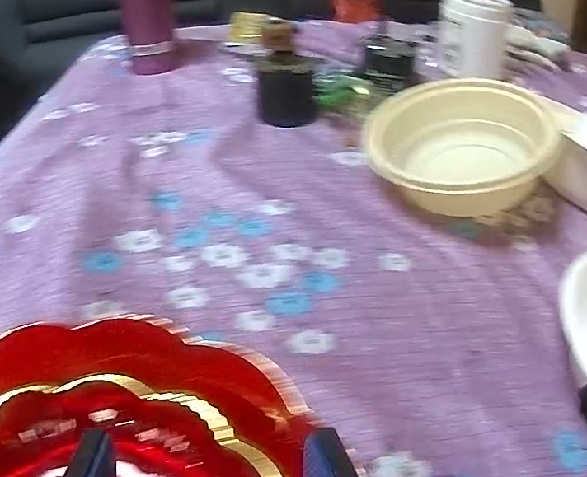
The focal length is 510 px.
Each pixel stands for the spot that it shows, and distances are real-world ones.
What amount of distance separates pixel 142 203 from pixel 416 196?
19.5cm

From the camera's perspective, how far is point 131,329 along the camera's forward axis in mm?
203

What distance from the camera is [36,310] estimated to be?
0.848 feet

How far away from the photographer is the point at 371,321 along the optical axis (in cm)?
27.7

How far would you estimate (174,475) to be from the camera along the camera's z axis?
0.600 feet

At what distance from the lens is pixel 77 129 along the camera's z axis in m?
0.445

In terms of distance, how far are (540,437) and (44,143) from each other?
443mm

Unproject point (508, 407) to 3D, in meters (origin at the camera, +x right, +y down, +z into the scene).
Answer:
(0.114, 0.082, 0.235)

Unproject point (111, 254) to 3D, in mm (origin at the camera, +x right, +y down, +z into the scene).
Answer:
(-113, 9, 303)

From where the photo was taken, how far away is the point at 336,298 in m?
0.290

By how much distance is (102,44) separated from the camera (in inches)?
26.80

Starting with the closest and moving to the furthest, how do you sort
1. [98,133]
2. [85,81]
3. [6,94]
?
[98,133] < [85,81] < [6,94]

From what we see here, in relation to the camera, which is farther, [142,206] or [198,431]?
[142,206]

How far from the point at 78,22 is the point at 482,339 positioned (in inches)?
60.03

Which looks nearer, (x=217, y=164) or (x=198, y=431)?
(x=198, y=431)

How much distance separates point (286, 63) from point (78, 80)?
281mm

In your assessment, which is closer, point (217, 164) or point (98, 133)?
point (217, 164)

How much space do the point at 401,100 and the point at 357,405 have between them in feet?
0.862

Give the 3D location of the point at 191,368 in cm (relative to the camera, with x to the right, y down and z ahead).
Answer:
(-4.1, 5.3, 19.8)

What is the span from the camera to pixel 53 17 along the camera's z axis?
136.6 centimetres

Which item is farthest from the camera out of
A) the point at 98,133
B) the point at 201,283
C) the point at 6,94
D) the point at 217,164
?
the point at 6,94

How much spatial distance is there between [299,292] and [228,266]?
0.048 meters

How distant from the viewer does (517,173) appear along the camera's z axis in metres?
0.294
